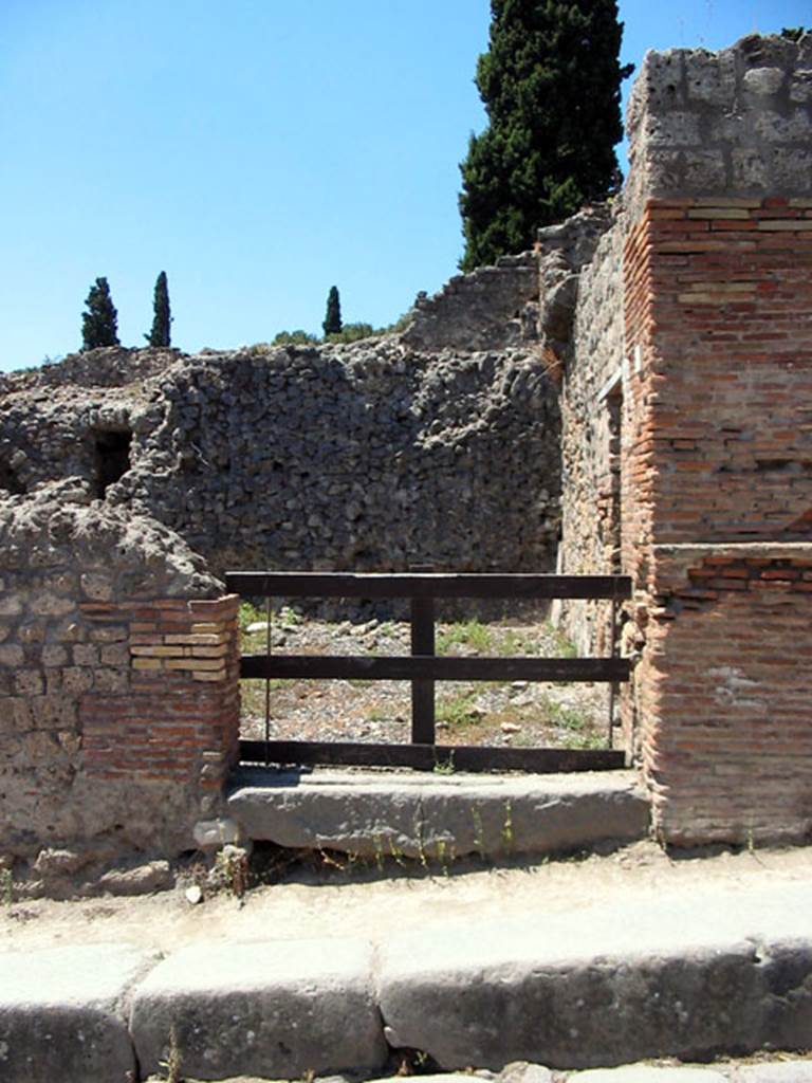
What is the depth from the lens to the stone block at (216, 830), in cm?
453.1
